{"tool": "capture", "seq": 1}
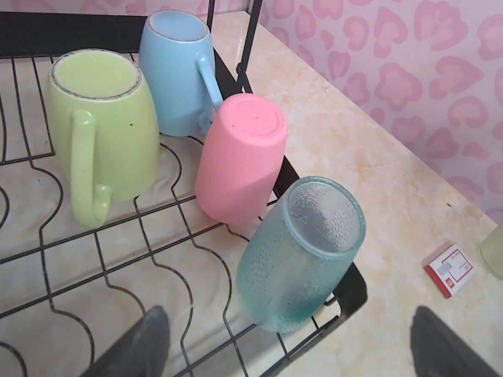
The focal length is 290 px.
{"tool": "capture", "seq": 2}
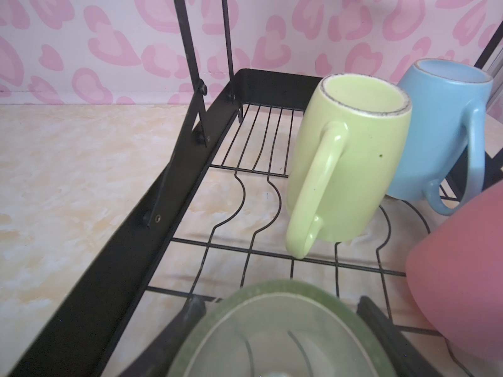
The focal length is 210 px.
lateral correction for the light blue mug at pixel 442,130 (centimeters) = right by 12.9
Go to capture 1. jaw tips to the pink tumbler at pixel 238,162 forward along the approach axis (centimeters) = 14.3
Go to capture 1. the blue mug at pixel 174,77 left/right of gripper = left
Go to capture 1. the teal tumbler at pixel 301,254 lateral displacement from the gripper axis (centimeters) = right by 0.8
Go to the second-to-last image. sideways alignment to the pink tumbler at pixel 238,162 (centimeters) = left by 4.0
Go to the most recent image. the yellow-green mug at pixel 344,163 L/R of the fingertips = right
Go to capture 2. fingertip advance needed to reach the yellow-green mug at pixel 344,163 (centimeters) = 5.8
